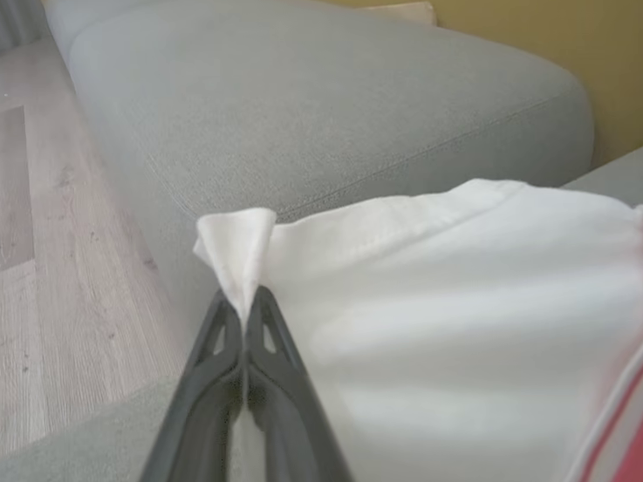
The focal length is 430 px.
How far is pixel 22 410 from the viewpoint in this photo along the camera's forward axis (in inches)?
23.49

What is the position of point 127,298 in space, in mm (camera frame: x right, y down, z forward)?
(-376, 112, 780)

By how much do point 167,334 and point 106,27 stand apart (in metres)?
0.789

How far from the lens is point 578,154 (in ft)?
1.970

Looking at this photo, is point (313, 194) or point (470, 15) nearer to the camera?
point (313, 194)

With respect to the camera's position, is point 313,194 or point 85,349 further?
point 85,349

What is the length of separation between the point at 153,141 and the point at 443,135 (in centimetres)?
34.6

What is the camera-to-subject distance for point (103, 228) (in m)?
0.959

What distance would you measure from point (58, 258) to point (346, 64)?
2.438 feet

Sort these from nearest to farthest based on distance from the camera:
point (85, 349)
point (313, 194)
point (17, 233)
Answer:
point (313, 194) → point (85, 349) → point (17, 233)

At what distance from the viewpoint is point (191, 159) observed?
0.473 meters

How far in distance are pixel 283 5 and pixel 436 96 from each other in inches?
21.77

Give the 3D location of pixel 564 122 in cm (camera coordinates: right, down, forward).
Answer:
(28.7, -14.2, 57.1)

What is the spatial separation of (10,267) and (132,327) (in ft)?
1.339

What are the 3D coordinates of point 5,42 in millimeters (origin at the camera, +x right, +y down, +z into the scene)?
(-2117, -1368, 2574)

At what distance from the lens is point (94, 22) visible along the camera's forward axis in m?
1.092

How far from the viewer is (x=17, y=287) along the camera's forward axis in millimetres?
817

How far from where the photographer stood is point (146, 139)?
21.31 inches

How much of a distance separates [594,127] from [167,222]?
1.960 ft

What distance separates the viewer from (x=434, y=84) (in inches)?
21.42

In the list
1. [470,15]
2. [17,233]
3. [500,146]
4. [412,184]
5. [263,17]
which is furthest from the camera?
[17,233]

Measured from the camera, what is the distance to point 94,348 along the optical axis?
2.261ft

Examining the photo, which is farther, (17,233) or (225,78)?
(17,233)
